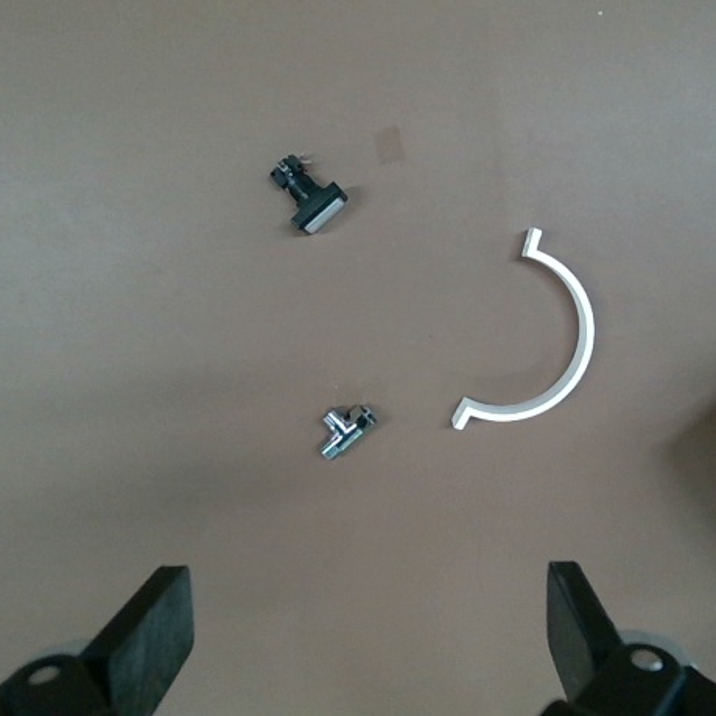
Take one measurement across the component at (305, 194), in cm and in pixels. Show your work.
True size ≈ 6.3 cm
Endpoints: (277, 166), (329, 218)
Size in pixels = √((329 - 277)² + (218 - 166)²) = 74 px
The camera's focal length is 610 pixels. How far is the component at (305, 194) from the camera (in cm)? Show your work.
Distance = focal length × true size / size in pixels = 610 × 6.3 / 74 = 51.9 cm
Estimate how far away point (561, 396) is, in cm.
55.9
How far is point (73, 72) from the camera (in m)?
0.517
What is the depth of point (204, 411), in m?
0.568
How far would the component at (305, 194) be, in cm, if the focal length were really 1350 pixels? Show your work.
Distance = focal length × true size / size in pixels = 1350 × 6.3 / 74 = 114.9 cm
